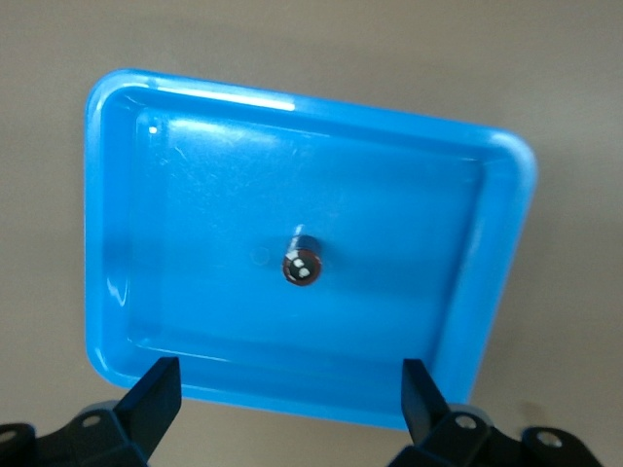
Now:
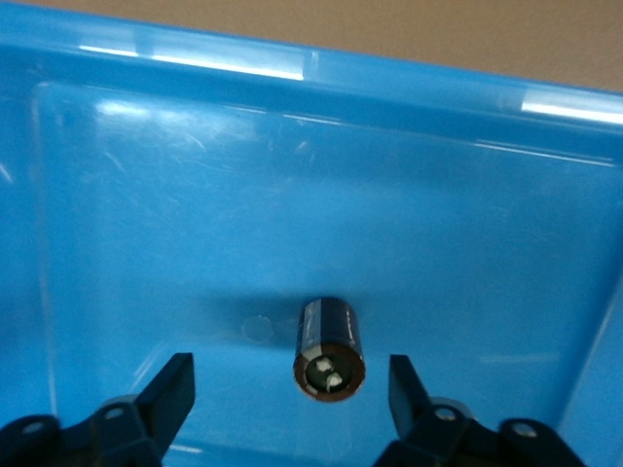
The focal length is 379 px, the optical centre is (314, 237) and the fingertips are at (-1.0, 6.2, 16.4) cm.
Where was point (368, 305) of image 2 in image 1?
[328, 240]
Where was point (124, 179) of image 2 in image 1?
[185, 163]
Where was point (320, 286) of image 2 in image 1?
[299, 228]
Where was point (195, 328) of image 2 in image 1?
[222, 254]
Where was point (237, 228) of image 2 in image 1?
[250, 192]
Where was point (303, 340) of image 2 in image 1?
[287, 252]
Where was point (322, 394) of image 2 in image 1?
[297, 280]
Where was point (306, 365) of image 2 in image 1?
[289, 263]
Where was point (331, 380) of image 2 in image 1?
[302, 272]
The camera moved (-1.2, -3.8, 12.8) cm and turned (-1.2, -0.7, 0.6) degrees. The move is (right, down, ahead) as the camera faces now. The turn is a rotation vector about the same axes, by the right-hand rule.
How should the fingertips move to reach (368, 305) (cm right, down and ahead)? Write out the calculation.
In image 1: (328, 240)
Lens distortion: small
With the camera's turn undone = (328, 240) rotated by (1.2, 0.7, -0.6) degrees = (333, 232)
Parallax in y = 232 − 305 = -73 px
Pixels from centre = 232 − 237 = -5 px
Depth = (focal length × move down − pixels from centre × move ahead) / parallax = (379 × (-3.8) − (-5) × 12.8) / (-73) = (-1440.2 − (-64)) / (-73) = -1376.2 / (-73) = 18.9 cm
Right of the camera = (x − centre x) × depth / focal length = (368 − 314) × 18.9 / 379 = 2.7 cm
Down from the camera = (y − centre y) × depth / focal length = (305 − 237) × 18.9 / 379 = 3.4 cm
From the fingertips = (right, down, depth) − fingertips = (2.7, 3.4, 18.9) − (-1.0, 6.2, 16.4) = (3.7, -2.8, 2.5) cm
Between the fingers? no
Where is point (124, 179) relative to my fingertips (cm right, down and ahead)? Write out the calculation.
In image 1: (185, 163)
Lens distortion: small
With the camera's turn undone = (185, 163) rotated by (1.2, 0.7, -0.6) degrees = (189, 156)
Parallax in x = 189 − 124 = 65 px
Pixels from centre = 189 − 314 = -125 px
Depth = (focal length × move right − pixels from centre × move ahead) / parallax = (379 × (-1.2) − (-125) × 12.8) / 65 = (-454.8 − (-1600)) / 65 = 1145.2 / 65 = 17.6 cm
Right of the camera = (x − centre x) × depth / focal length = (124 − 314) × 17.6 / 379 = -8.8 cm
Down from the camera = (y − centre y) × depth / focal length = (179 − 237) × 17.6 / 379 = -2.7 cm
From the fingertips = (right, down, depth) − fingertips = (-8.8, -2.7, 17.6) − (-1.0, 6.2, 16.4) = (-7.8, -8.9, 1.2) cm
Between the fingers? no
